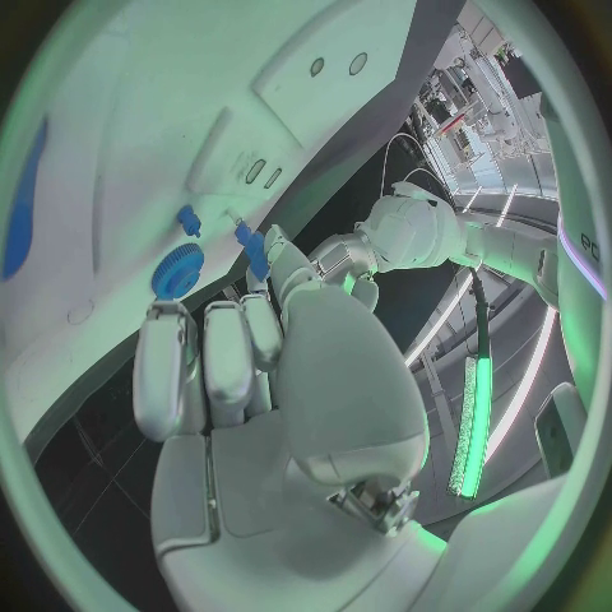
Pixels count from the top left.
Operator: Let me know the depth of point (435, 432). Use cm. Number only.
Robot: 185.2
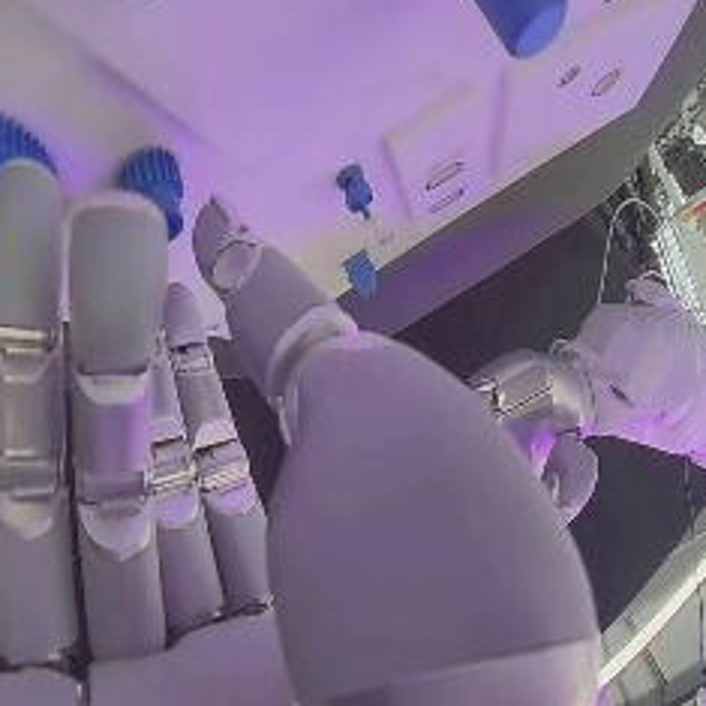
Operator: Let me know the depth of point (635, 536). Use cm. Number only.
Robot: 117.7
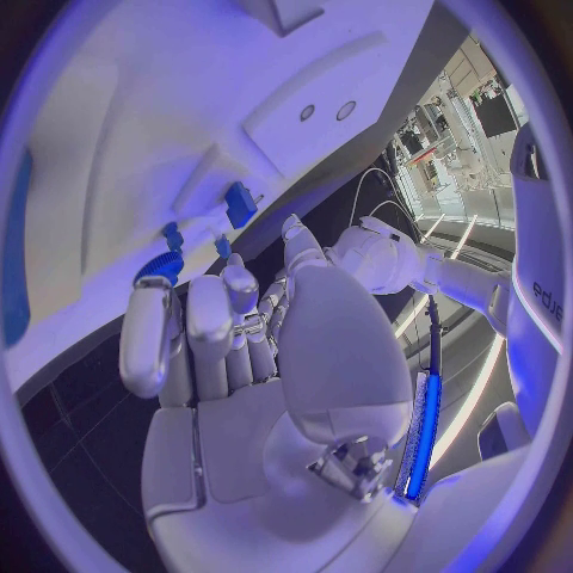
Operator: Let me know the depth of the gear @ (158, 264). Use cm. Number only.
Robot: 13.8
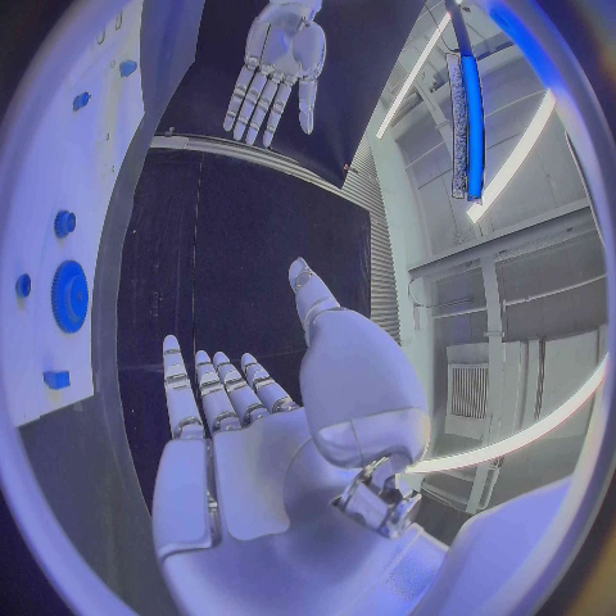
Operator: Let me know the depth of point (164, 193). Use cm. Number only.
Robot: 57.5
